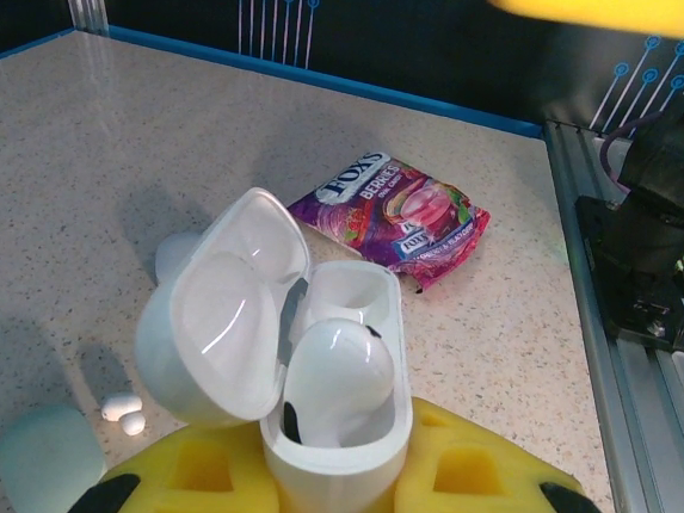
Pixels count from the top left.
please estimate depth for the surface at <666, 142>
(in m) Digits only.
0.339

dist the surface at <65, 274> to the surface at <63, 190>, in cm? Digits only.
11.1

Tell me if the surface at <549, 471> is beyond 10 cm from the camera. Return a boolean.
false

